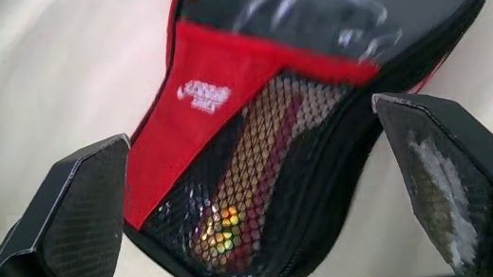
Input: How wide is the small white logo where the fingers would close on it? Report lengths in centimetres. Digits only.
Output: 1.3
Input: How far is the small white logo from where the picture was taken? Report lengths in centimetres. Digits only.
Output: 18.7
